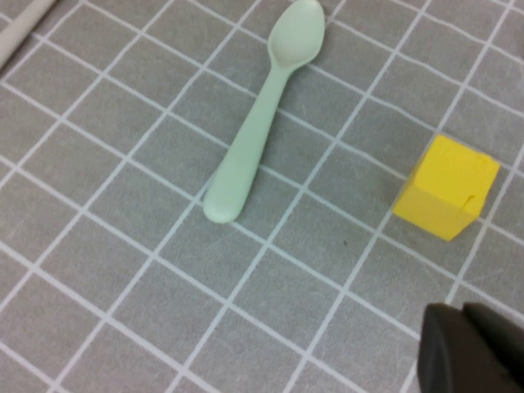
### I'd like to know the width of the yellow cube at (444, 192). Roughly is fine.
4 centimeters

### Is the spoon at (295, 40) or is the yellow cube at (444, 192) the farther one from the camera?
the spoon

